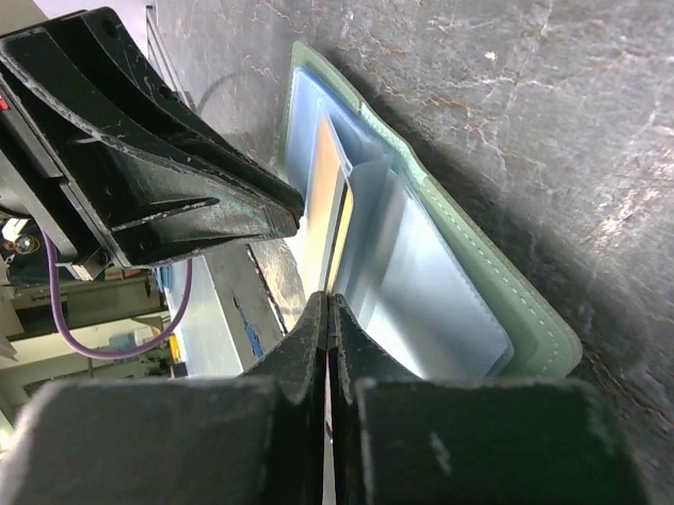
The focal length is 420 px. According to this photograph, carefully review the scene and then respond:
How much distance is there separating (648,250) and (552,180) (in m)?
0.024

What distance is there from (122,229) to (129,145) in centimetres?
4.1

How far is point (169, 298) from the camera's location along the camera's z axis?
0.849 m

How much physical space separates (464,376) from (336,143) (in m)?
0.087

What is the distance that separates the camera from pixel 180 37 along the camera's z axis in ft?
1.369

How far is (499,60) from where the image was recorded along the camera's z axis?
0.102 m

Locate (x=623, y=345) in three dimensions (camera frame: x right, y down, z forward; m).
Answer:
(0.059, 0.019, 0.086)

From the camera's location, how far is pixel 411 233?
12.9 cm

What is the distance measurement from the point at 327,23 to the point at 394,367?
145 mm

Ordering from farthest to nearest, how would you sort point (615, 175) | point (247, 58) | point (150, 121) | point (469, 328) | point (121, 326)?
point (121, 326), point (247, 58), point (150, 121), point (469, 328), point (615, 175)

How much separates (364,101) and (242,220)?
7.6 cm

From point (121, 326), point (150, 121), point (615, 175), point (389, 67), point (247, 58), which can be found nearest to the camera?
point (615, 175)

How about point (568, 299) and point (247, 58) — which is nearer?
point (568, 299)

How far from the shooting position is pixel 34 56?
5.55 inches

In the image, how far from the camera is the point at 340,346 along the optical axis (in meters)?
0.095

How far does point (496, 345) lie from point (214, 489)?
0.296 feet

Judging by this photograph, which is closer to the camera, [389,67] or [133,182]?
[389,67]

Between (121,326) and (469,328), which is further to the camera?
(121,326)

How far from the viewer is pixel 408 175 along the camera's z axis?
128 mm

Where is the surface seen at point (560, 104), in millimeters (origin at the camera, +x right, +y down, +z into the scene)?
(48, -32, 90)

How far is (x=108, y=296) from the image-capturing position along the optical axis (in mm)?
5594

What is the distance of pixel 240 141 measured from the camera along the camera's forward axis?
0.294 metres

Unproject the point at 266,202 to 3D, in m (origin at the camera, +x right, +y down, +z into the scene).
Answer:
(-0.031, -0.021, 0.180)
